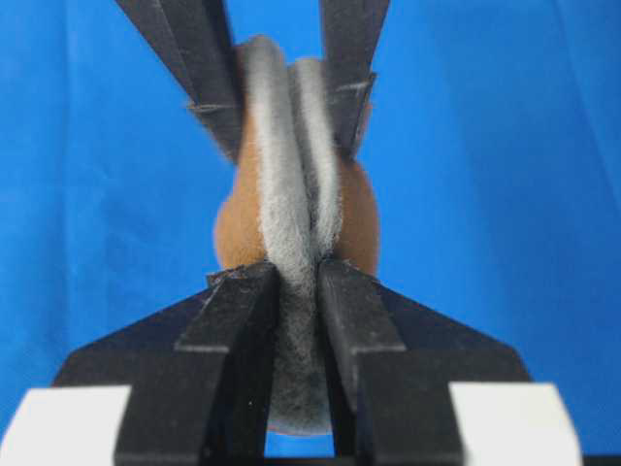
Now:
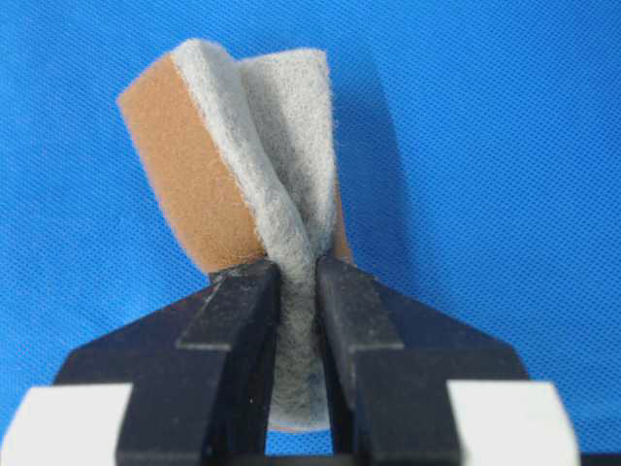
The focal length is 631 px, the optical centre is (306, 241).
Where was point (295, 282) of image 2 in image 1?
moved
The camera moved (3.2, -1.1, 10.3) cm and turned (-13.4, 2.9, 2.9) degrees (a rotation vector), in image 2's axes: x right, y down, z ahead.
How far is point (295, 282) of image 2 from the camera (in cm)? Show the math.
In image 1: it moved, so can't triangulate
Depth by eye: about 15.3 cm
